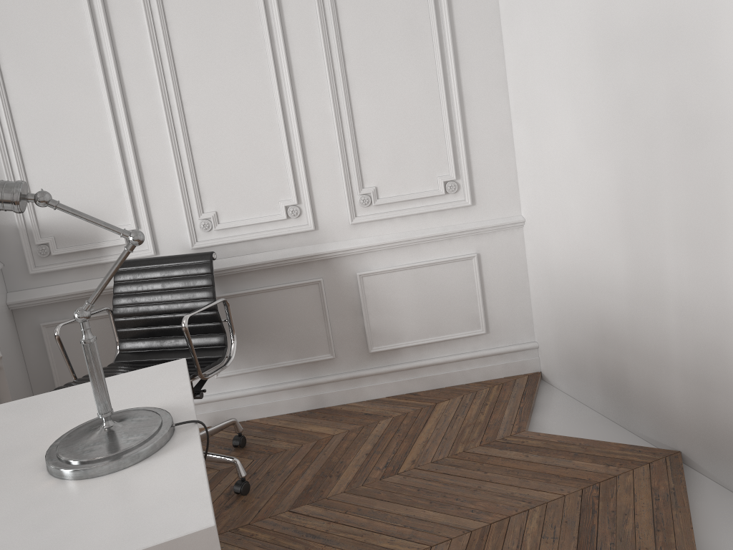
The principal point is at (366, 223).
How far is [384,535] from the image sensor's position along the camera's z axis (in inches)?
83.6

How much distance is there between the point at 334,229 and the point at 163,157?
86cm

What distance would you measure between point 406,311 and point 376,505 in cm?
101

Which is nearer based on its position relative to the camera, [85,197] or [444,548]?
[444,548]

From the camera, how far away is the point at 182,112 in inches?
113

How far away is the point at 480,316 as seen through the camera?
3.12m

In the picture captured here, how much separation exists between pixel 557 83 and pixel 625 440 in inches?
57.9

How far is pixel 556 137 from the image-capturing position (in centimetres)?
268

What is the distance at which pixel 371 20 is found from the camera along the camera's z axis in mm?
2870

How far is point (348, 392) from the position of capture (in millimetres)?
3129

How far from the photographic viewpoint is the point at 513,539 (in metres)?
2.01

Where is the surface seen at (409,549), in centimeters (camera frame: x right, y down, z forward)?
(14, 105, 204)

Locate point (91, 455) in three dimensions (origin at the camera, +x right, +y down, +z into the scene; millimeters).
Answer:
(-573, 482, 1318)

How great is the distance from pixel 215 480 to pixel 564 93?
214 cm

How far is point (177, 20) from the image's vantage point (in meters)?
2.82

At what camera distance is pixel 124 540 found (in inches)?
41.8

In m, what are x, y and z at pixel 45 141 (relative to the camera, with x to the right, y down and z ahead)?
(-1.46, -0.37, 2.87)

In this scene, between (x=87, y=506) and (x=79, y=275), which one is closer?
(x=87, y=506)

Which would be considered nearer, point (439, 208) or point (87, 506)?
point (87, 506)

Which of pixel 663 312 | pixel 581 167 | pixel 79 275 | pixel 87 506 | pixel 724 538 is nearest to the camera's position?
pixel 87 506

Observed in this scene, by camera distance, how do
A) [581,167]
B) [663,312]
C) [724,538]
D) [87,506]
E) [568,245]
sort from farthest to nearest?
[568,245] > [581,167] > [663,312] > [724,538] > [87,506]

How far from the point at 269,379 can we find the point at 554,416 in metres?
1.35

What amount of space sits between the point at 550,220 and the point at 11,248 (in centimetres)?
248
